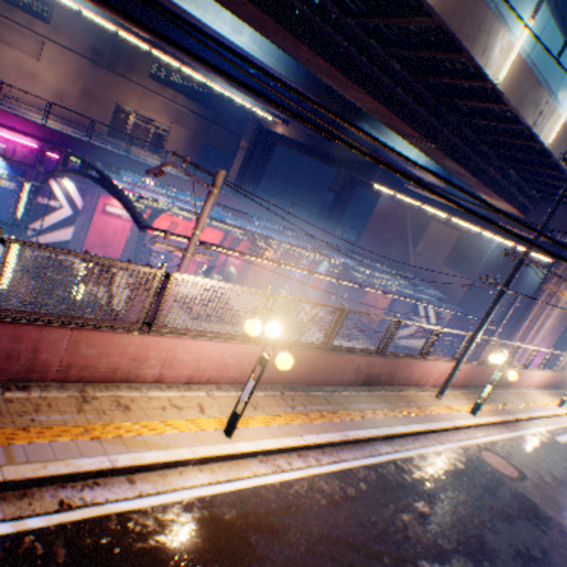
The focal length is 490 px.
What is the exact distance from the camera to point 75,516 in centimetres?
567

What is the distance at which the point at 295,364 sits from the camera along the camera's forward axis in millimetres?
11354

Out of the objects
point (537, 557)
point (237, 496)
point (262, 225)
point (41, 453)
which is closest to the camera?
point (41, 453)

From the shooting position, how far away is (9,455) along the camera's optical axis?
5.85m

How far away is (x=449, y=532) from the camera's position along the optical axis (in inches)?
354

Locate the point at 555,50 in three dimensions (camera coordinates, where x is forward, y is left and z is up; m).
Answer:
(16.35, -8.69, 7.34)

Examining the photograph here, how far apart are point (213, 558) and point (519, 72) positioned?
53.0ft

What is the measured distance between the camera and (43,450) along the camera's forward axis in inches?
243

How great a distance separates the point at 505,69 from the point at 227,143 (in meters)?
46.8

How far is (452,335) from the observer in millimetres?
43042

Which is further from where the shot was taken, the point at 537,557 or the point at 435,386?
the point at 435,386

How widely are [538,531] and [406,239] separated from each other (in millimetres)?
36042

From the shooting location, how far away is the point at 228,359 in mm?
9864

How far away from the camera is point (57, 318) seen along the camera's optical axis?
296 inches

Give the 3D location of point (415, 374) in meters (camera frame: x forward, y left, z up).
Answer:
(15.65, -4.28, -3.02)

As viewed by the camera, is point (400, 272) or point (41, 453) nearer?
point (41, 453)

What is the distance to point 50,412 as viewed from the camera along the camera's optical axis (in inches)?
273

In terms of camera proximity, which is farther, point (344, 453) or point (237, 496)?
point (344, 453)

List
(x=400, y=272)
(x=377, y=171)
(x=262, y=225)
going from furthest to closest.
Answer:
(x=400, y=272), (x=377, y=171), (x=262, y=225)

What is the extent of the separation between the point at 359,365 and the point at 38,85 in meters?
44.0

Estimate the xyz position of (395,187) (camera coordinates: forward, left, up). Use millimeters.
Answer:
(36325, -8188, 6806)

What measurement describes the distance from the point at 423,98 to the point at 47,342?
1591 centimetres

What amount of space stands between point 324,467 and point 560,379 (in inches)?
939
